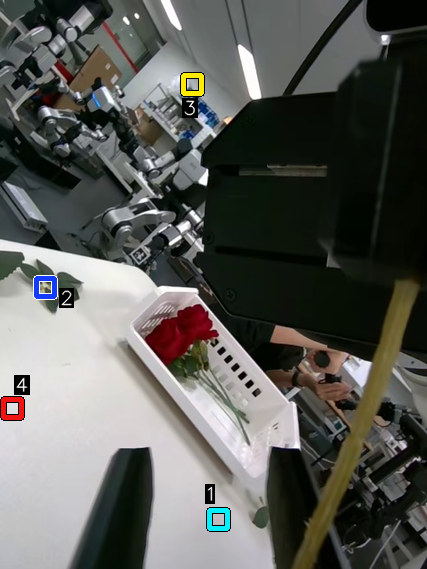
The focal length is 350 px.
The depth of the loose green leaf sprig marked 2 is 0.55 m.
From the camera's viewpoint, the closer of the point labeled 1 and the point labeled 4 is the point labeled 4.
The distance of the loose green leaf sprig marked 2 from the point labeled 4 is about 0.24 m.
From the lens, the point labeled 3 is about 5.73 m away.
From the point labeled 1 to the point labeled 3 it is 6.41 m.
